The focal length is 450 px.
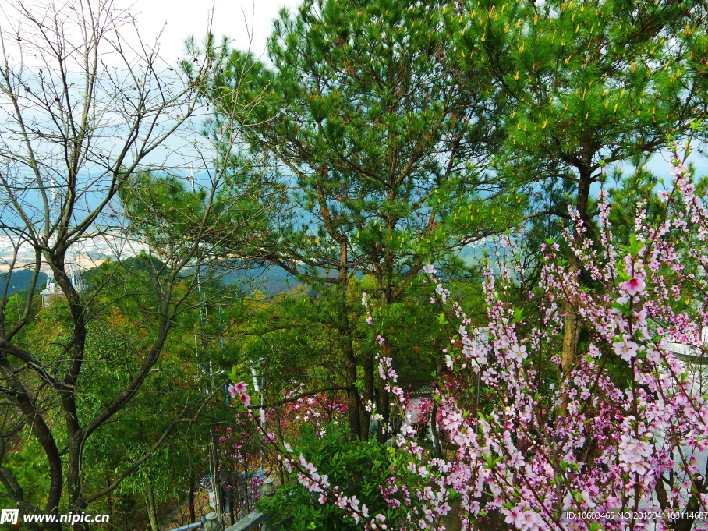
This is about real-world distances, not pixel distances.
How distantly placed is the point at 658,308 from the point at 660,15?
290 cm

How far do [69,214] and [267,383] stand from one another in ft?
16.2

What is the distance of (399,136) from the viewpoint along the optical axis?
546cm

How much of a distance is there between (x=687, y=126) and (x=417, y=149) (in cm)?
303

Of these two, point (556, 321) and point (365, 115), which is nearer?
point (556, 321)

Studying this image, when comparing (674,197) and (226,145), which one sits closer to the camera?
(674,197)

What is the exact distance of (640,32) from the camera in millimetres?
4628

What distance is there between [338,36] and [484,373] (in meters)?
5.24

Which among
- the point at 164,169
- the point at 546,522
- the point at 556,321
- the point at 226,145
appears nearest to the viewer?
the point at 546,522

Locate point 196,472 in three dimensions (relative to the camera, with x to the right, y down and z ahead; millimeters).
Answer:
(-2492, 3286, 6999)

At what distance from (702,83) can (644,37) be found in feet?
3.91

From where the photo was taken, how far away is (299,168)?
6.71m

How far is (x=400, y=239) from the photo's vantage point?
15.3 feet

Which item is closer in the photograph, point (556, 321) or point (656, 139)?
point (656, 139)

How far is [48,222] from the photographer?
3.01 m

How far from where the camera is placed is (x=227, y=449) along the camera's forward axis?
654cm

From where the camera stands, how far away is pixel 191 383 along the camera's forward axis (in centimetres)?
566

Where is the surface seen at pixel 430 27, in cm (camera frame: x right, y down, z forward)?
(99, -309, 582)

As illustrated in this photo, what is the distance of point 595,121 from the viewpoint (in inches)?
148

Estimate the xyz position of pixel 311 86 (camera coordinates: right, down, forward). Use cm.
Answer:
(-62, -259, 642)

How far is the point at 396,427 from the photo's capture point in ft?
29.7

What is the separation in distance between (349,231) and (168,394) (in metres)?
2.89

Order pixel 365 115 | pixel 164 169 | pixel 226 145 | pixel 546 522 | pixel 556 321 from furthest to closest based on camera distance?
pixel 365 115
pixel 556 321
pixel 226 145
pixel 164 169
pixel 546 522
